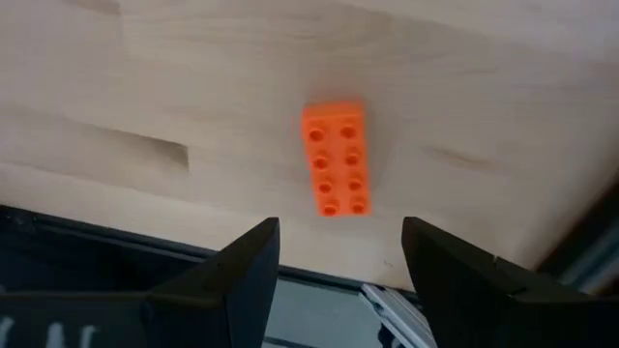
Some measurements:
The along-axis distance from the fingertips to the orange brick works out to 5.9 cm.
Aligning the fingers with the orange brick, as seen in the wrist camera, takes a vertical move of 0.7 cm up.
